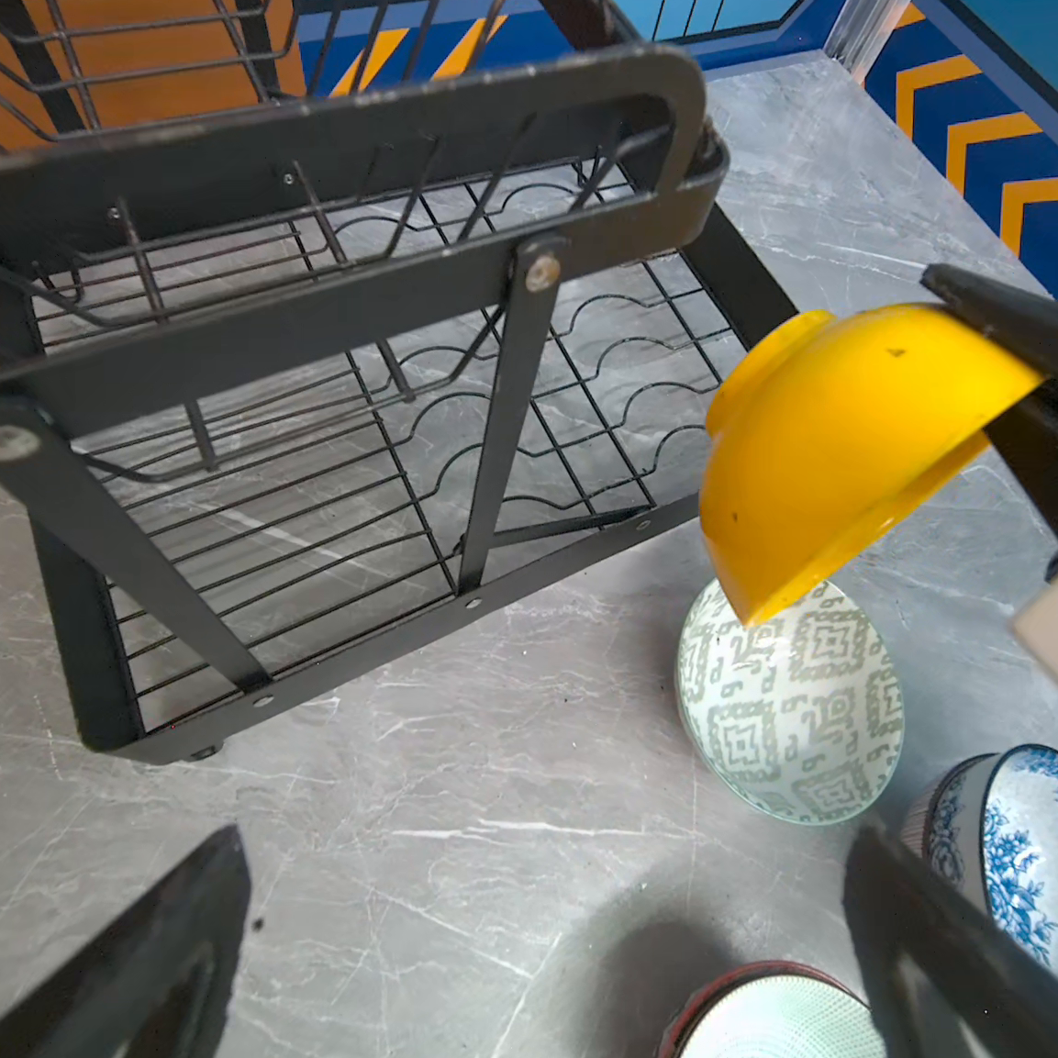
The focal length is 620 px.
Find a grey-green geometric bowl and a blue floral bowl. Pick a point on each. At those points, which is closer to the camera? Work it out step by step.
Grey-green geometric bowl: pixel (790, 696), depth ≈ 35.2 cm
Blue floral bowl: pixel (1029, 840), depth ≈ 31.5 cm
Comparison: 31.5 < 35.2
Closer to the camera: blue floral bowl
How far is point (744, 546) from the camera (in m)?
0.174
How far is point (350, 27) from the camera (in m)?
0.440
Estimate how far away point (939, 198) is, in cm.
58.3
